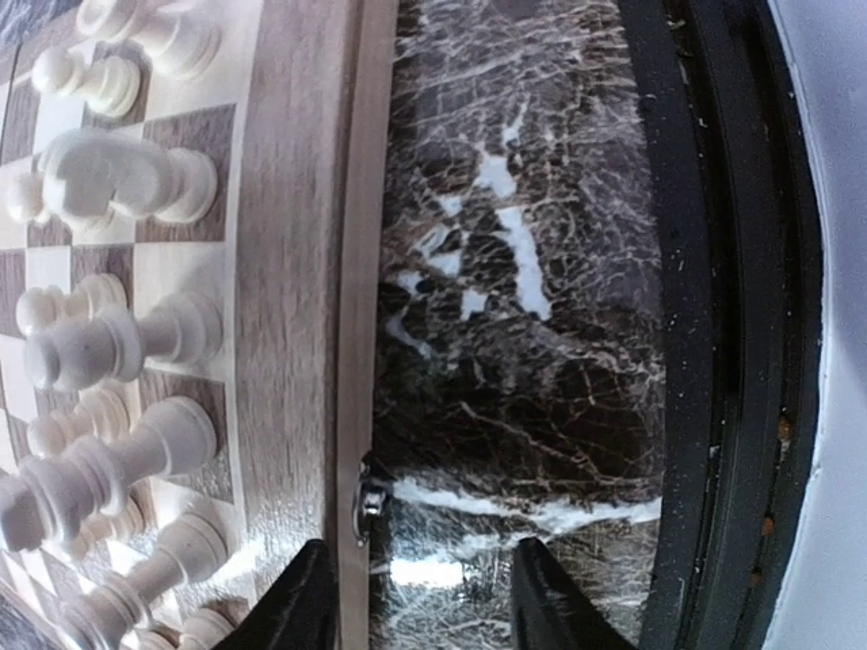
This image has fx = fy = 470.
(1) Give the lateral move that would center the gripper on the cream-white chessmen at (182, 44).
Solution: 5.3 centimetres to the left.
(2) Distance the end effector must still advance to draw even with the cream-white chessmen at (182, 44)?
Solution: 3.6 centimetres.
